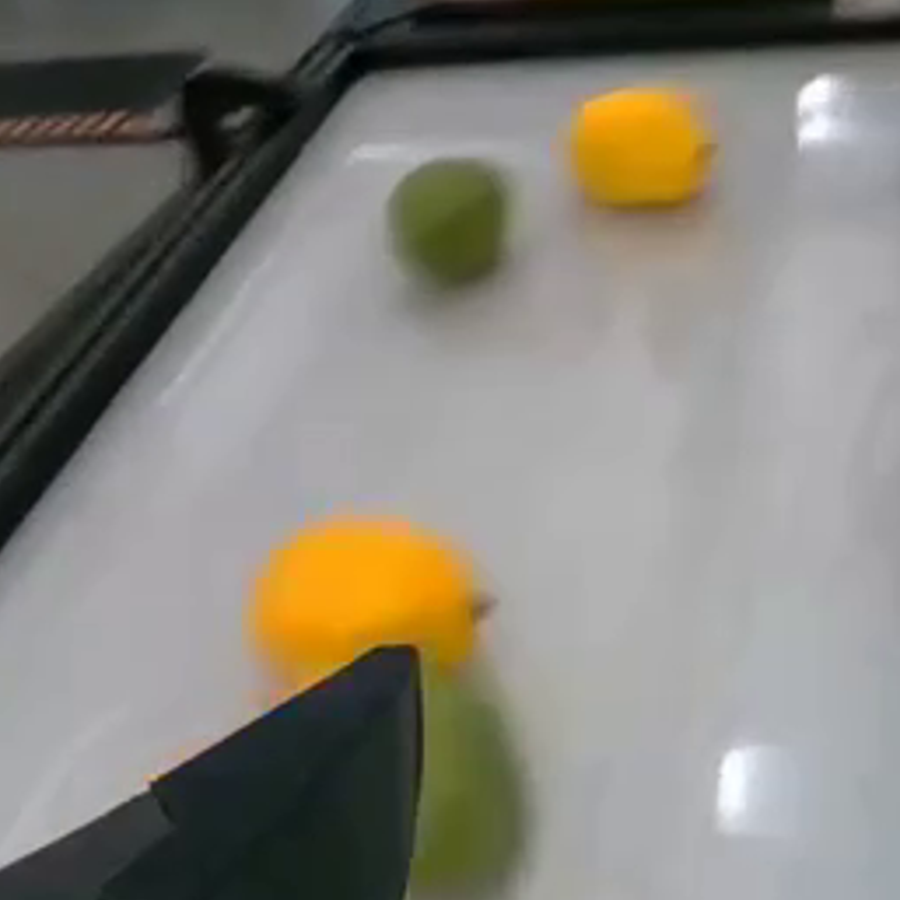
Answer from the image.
- When the yellow fruit at (x=635, y=127) is pulled away from the green fruit at (x=450, y=197), which side of the yellow fruit at (x=635, y=127) goes first, right or left?
= right
- If a robot asked for the item further left, in the camera's view, chose wrongly, which did it take, the green fruit at (x=450, y=197) or the yellow fruit at (x=635, y=127)?
= the yellow fruit
